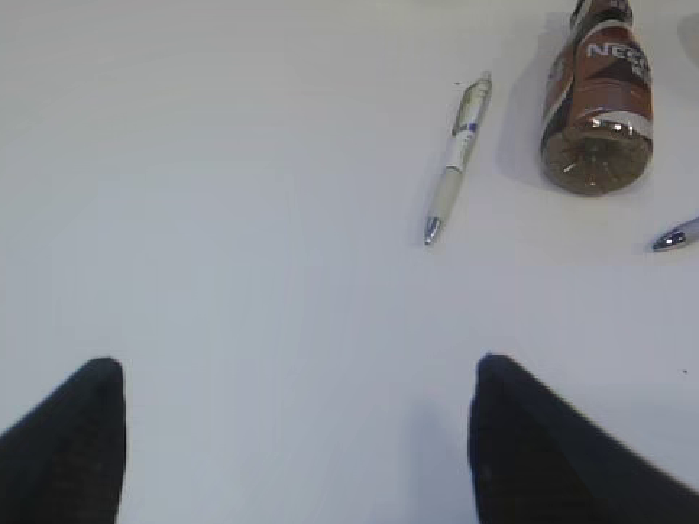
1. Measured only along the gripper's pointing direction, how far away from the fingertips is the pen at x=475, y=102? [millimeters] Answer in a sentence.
Looking down the gripper's axis, the fingertips are behind the pen at x=475, y=102 by 354 mm.
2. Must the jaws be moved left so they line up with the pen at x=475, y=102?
no
